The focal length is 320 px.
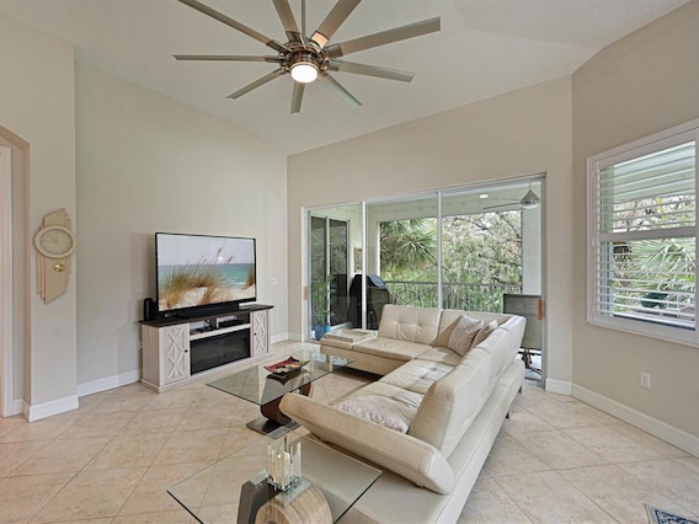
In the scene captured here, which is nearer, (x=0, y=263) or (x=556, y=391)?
(x=0, y=263)

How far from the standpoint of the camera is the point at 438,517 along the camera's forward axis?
1.30m

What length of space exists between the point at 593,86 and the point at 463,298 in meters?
2.62

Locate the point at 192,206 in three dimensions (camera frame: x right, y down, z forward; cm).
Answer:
(-215, -76, 431)

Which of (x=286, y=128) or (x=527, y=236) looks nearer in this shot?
(x=527, y=236)

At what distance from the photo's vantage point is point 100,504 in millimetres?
1826

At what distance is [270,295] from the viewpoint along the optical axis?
18.2 ft

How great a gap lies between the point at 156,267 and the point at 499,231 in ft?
13.6

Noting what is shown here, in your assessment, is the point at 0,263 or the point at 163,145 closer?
the point at 0,263

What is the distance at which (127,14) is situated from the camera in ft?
8.62

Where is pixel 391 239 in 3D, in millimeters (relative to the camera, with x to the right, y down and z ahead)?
(636, -350, 5025)

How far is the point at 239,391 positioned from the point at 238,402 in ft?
2.48

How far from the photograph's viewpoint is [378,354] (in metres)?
3.67

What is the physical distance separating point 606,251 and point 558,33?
6.70 ft

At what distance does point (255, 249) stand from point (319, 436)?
3.71 metres

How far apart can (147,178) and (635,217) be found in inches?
200

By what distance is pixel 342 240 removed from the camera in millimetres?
5567

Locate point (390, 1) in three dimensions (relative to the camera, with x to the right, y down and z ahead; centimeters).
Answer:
(32, -204, 257)

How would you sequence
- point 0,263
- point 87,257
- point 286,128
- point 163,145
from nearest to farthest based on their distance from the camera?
point 0,263 → point 87,257 → point 163,145 → point 286,128

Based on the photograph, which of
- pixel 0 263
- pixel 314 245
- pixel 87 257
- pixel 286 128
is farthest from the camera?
pixel 314 245

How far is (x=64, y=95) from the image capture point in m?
2.92

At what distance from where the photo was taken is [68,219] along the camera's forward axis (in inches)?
116

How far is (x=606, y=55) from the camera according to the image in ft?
10.5
